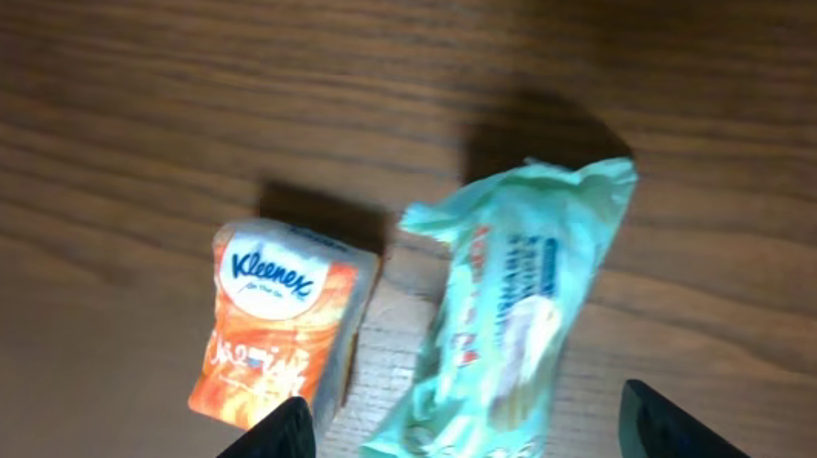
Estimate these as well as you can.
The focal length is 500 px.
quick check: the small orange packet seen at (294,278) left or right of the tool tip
Left

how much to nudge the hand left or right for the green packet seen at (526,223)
0.021 metres to the right

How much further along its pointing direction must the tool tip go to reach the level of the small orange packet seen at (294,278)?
0.074 metres

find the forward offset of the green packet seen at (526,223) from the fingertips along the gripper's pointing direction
0.060 metres

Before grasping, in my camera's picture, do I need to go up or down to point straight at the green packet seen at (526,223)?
Up

